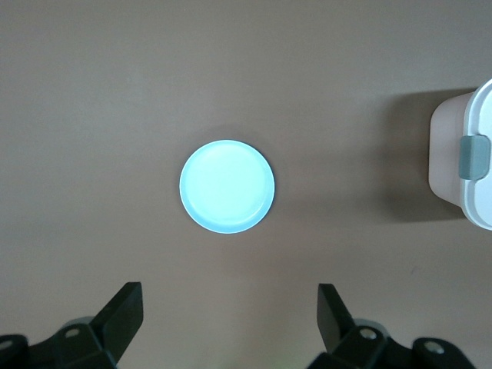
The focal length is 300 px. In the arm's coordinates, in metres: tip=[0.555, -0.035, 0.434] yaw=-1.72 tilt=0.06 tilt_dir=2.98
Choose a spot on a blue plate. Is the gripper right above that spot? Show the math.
Blue plate: pixel (227, 187)
Where the gripper would land: (243, 187)
Error right in the image ≈ -0.033 m
Error up in the image ≈ 0.000 m
Image right, in the arm's axes = (cos(yaw), sin(yaw)) = (cos(-1.72), sin(-1.72)) = (-0.149, -0.989)
Image up, in the arm's axes = (-sin(yaw), cos(yaw)) = (0.989, -0.149)
Move = error right × image right + error up × image up = -0.033 × (-0.149, -0.989) + 0.000 × (0.989, -0.149) = (0.005, 0.033) m
Target = tip + move = (0.555, -0.035) + (0.005, 0.033) = (0.560, -0.002) m
Distance to move = √(0.005² + 0.033²) = 0.033 m
Lined up (within 0.02 m)? 0.033 ≥ 0.02, so no
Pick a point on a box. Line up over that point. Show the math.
Box: pixel (467, 157)
Where the gripper would land: (243, 187)
Error right in the image ≈ 0.335 m
Error up in the image ≈ 0.058 m
Image right, in the arm's axes = (cos(yaw), sin(yaw)) = (cos(-1.72), sin(-1.72)) = (-0.149, -0.989)
Image up, in the arm's axes = (-sin(yaw), cos(yaw)) = (0.989, -0.149)
Move = error right × image right + error up × image up = 0.335 × (-0.149, -0.989) + 0.058 × (0.989, -0.149) = (0.007, -0.340) m
Target = tip + move = (0.555, -0.035) + (0.007, -0.340) = (0.562, -0.375) m
Distance to move = √(0.007² + (-0.340)²) = 0.340 m
Lined up before the move (within 0.02 m)? 0.340 ≥ 0.02, so no
